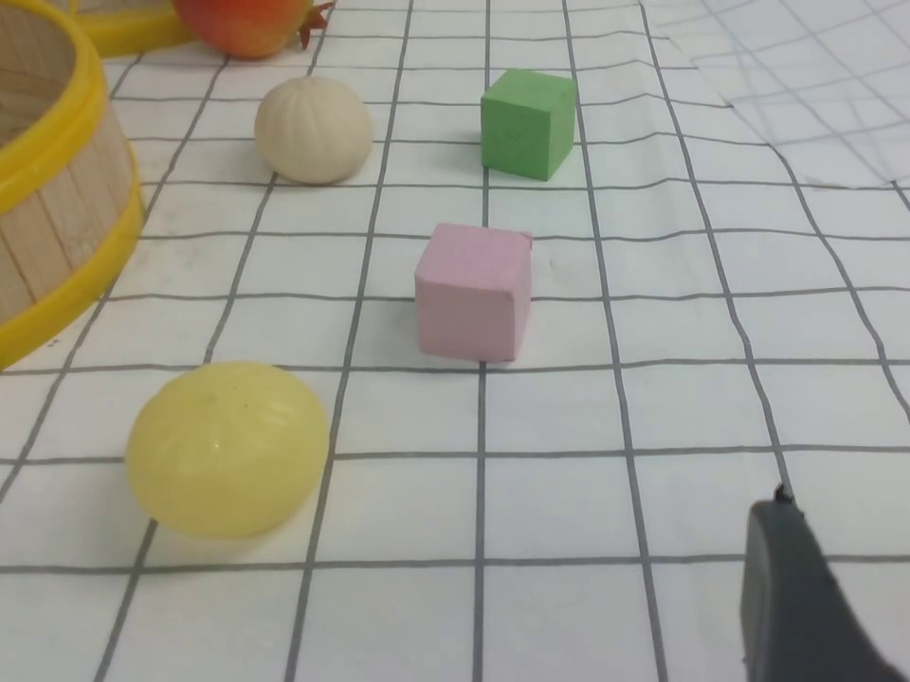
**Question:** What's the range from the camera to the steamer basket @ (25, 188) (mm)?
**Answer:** 286

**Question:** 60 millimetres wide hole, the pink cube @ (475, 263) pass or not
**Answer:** Yes

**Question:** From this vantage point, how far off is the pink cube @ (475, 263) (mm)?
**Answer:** 296

